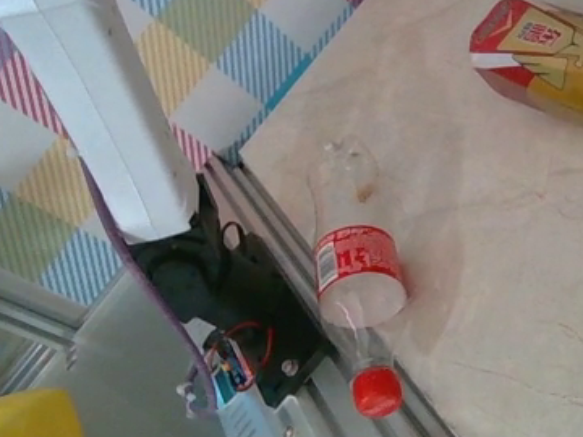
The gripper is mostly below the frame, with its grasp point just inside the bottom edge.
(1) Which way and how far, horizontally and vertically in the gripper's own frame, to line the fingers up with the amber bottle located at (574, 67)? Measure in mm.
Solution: The sideways and vertical offset from the gripper's axis to the amber bottle located at (574, 67) is 112 mm to the right and 37 mm down.
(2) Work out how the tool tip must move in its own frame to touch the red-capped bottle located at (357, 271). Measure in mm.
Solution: The hand-frame displacement from the fingertips to the red-capped bottle located at (357, 271) is 21 mm to the left, 174 mm down and 291 mm forward.
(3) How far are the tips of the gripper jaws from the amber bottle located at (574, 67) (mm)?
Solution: About 331 mm from the amber bottle located at (574, 67).
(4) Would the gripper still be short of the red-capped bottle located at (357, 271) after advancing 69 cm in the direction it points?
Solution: Nope
